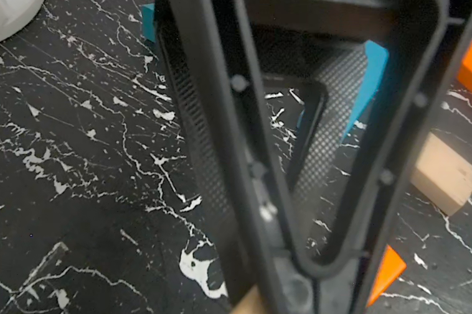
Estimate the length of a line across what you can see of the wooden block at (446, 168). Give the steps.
Real size ≈ 3.2 cm
Opposite edges: (425, 195), (458, 154)
Size in the image = √((458 − 425)² + (195 − 154)²) = 53 px
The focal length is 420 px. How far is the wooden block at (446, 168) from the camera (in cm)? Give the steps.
Depth = focal length × real size / size in the image = 420 × 3.2 / 53 = 25.4 cm
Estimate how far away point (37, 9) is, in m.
0.315
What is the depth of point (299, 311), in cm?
7.6
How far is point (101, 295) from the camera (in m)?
0.207
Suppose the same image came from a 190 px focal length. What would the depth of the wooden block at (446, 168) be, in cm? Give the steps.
Depth = focal length × real size / size in the image = 190 × 3.2 / 53 = 11.5 cm
